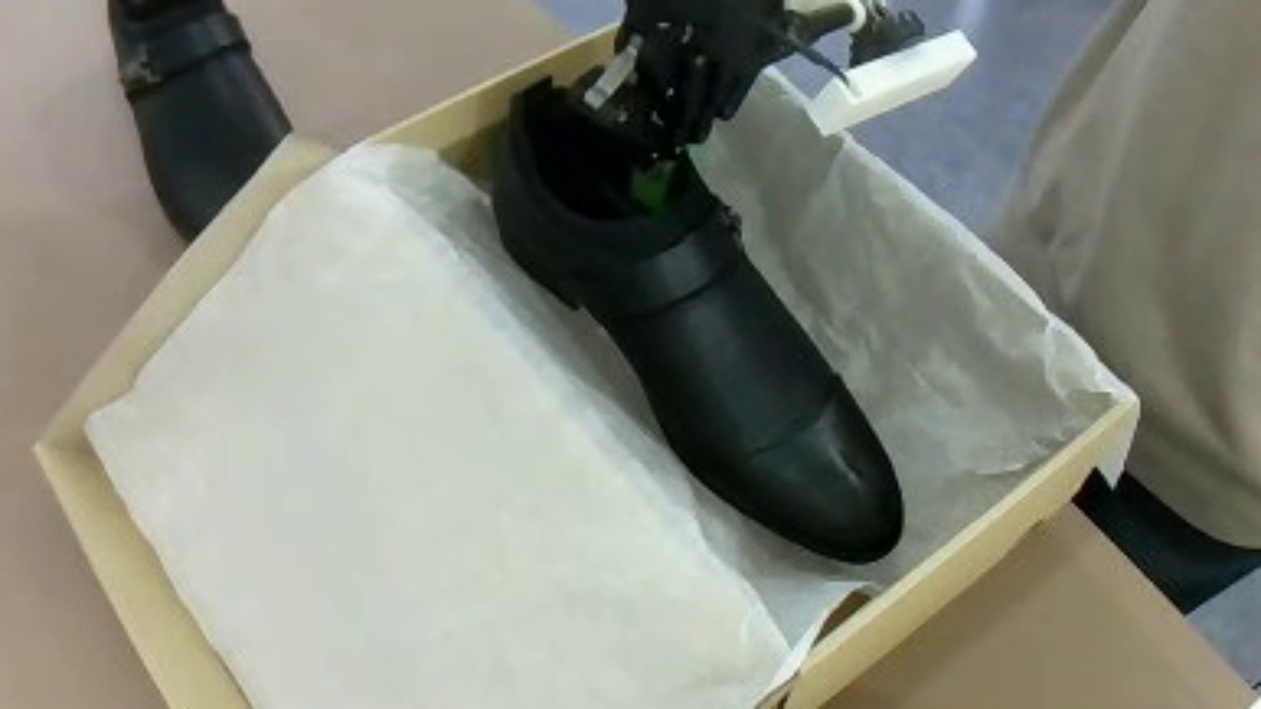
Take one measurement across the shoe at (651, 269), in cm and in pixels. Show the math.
Actual size ≈ 26.7 cm
Edges: (515, 106), (887, 553)
Size in pixels = √((887 − 515)² + (553 − 106)²) = 582 px
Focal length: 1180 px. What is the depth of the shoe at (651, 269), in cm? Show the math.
Depth = focal length × actual size ÷ size in pixels = 1180 × 26.7 ÷ 582 = 54.1 cm
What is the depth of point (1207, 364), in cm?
62.3
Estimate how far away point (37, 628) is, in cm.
53.7
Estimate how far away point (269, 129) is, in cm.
66.2
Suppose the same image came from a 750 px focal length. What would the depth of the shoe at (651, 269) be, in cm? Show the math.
Depth = focal length × actual size ÷ size in pixels = 750 × 26.7 ÷ 582 = 34.4 cm
